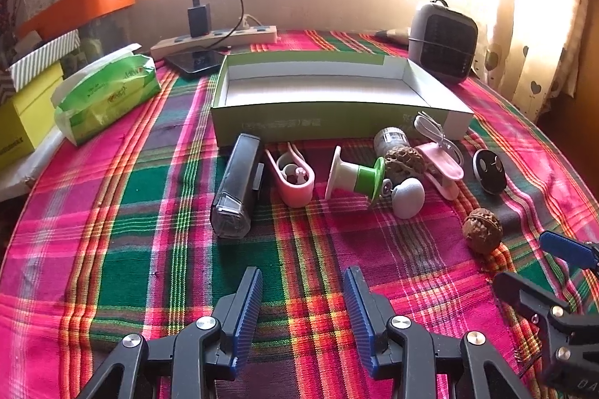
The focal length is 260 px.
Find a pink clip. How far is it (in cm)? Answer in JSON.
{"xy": [290, 165], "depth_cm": 16.4}
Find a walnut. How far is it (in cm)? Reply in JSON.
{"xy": [482, 228], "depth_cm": 13.0}
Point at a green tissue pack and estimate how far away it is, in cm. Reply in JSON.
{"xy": [105, 95], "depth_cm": 20.5}
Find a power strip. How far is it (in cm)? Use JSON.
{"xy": [260, 33], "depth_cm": 39.4}
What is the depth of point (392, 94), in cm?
27.5
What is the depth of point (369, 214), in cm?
15.8
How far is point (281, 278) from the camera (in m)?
0.13
